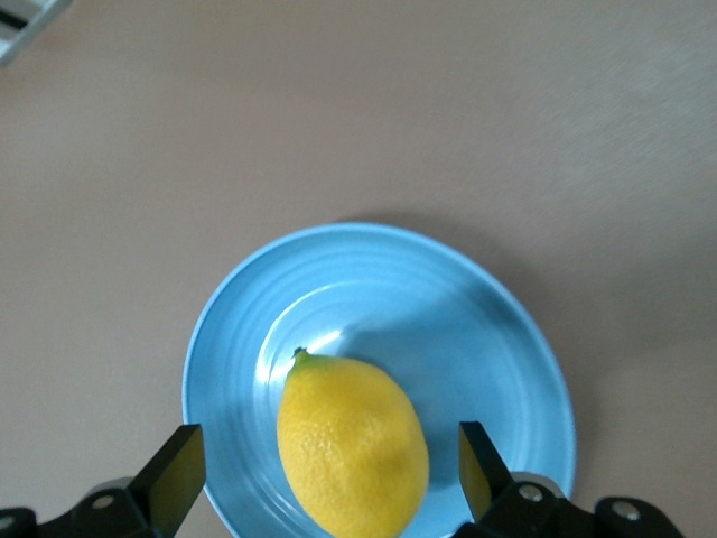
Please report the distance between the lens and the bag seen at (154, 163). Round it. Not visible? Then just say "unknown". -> unknown
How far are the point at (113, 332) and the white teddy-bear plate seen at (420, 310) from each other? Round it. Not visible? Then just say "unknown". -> unknown
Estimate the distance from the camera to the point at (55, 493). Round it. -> 32 centimetres
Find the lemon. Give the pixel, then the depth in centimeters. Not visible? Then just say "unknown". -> (353, 443), 17 centimetres
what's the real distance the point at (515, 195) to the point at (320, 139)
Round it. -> 10 centimetres
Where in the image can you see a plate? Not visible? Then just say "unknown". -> (482, 337)
